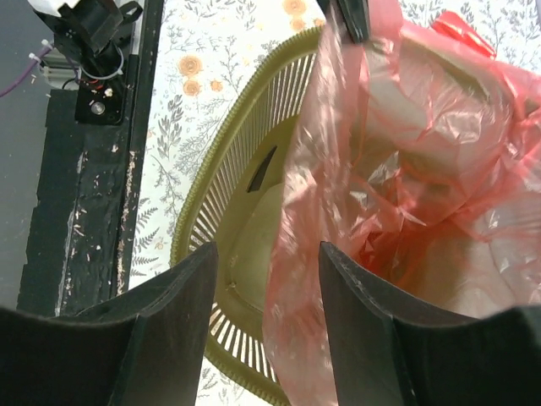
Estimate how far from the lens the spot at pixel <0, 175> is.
Around 476 mm
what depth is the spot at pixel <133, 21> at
Around 541 mm
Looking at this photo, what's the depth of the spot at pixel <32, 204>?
Around 472 mm
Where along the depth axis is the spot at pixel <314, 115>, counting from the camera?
Around 140 mm
